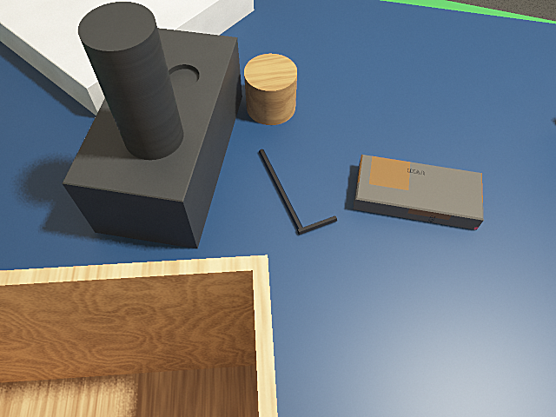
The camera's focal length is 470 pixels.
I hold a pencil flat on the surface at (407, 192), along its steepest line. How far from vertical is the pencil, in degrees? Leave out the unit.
90
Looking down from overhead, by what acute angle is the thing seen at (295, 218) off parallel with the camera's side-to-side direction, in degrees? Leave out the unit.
68
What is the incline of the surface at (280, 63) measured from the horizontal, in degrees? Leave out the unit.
0
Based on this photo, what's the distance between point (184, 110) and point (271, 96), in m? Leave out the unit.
0.058
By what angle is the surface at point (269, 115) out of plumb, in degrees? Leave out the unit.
0
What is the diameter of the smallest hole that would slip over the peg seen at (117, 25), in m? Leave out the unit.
0.028
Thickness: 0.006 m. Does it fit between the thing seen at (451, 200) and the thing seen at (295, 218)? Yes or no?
yes
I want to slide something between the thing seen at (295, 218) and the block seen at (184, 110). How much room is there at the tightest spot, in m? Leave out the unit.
0.019
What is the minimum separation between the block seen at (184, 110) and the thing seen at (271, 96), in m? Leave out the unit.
0.004
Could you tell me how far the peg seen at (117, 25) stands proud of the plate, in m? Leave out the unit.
0.063
